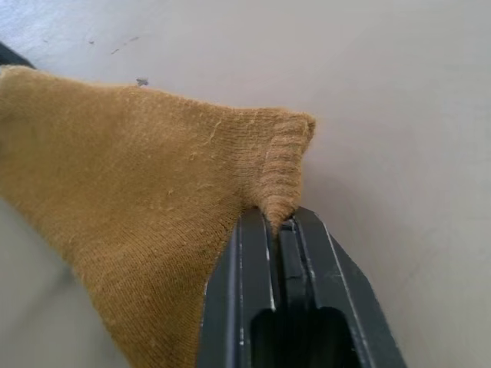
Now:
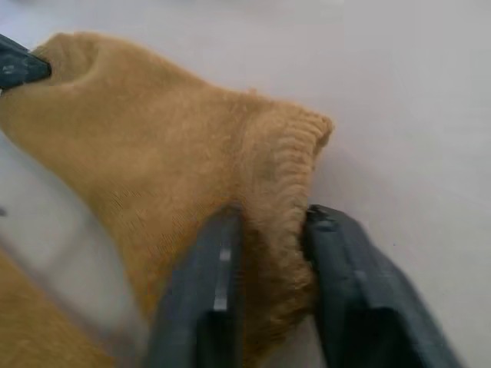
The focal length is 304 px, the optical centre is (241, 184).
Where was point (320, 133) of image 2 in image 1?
moved
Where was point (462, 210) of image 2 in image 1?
out of view
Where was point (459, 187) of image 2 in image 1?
out of view
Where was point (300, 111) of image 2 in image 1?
moved
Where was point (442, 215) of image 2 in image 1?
out of view
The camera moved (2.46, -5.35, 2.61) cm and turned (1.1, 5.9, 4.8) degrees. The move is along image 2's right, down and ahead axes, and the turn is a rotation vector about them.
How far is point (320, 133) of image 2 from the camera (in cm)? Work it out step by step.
In image 1: it moved, so can't triangulate
Depth ~ 9.5 cm
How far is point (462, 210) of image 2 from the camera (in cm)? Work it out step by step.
In image 1: out of view, so can't triangulate
Depth ~ 10.5 cm
